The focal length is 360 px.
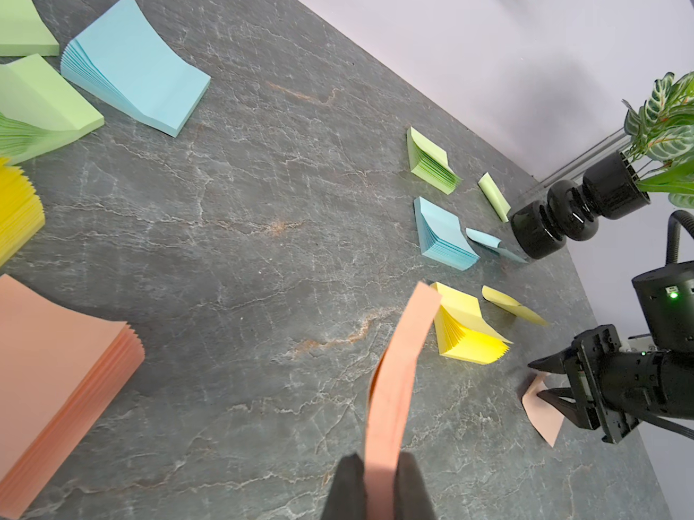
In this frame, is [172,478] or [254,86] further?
[254,86]

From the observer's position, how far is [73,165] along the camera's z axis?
23.8 cm

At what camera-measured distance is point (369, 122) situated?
48.1 cm

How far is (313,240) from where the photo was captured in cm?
32.9

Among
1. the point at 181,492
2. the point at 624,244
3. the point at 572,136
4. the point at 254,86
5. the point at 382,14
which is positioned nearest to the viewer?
the point at 181,492

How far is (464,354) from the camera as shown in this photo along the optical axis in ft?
1.21

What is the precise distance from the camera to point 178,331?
229mm

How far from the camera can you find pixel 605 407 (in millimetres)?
328

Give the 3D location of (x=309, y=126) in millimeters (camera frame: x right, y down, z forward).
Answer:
(-39, -137, 399)

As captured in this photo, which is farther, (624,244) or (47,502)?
(624,244)

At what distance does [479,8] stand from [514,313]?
0.44 metres

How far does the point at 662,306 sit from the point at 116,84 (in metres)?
0.44

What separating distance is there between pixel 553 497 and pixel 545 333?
223mm

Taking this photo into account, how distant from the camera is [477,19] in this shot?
1.866ft

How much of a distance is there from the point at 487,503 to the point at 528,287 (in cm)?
33.4

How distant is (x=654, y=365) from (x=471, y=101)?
0.54 m

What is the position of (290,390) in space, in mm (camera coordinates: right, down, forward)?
(-39, 87, 254)

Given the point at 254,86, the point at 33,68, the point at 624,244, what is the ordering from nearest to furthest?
the point at 33,68, the point at 254,86, the point at 624,244

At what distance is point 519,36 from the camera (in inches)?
23.38

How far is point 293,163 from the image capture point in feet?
1.18

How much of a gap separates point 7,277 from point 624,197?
663mm

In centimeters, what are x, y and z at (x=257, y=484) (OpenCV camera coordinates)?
(-5.3, 12.8, 21.6)
